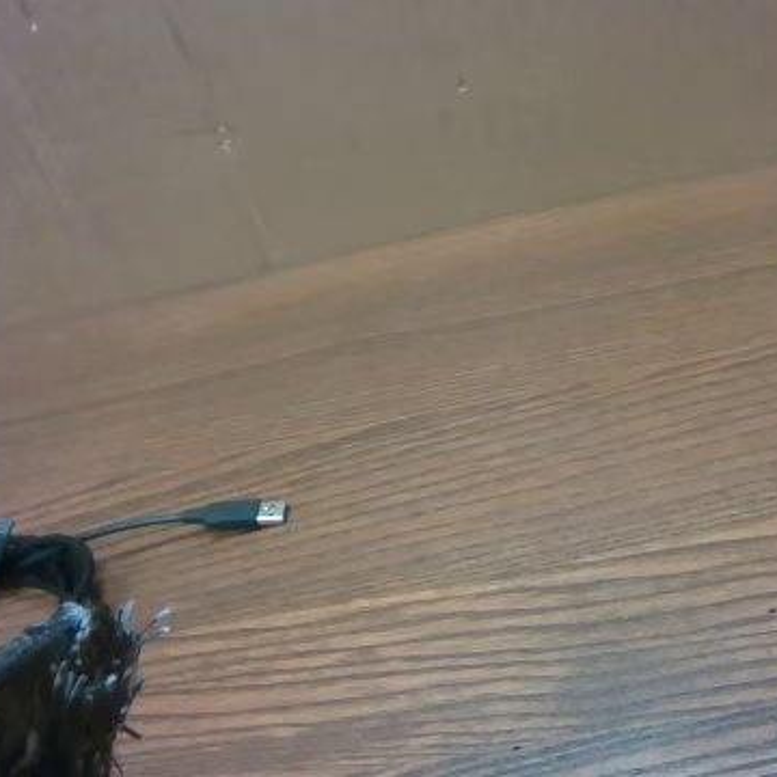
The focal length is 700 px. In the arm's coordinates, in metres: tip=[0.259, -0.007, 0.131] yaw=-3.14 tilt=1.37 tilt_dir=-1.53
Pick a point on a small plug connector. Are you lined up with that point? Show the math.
Small plug connector: pixel (242, 514)
Going straight down, the gripper lands: below the image
Gap right in the image ≈ -0.153 m
Gap up in the image ≈ 0.184 m
Image right, in the arm's axes = (cos(yaw), sin(yaw)) = (cos(-3.14), sin(-3.14)) = (-1.000, -0.002)
Image up, in the arm's axes = (-sin(yaw), cos(yaw)) = (0.002, -1.000)
Move = gap right · image right + gap up · image up = -0.153 · (-1.000, -0.002) + 0.184 · (0.002, -1.000) = (0.153, -0.184) m
New position = tip + move = (0.259, -0.007) + (0.153, -0.184) = (0.412, -0.191) m
Length of the move = √(0.153² + (-0.184)²) = 0.239 m
Lined up (within 0.02 m)? 0.239 ≥ 0.02, so no
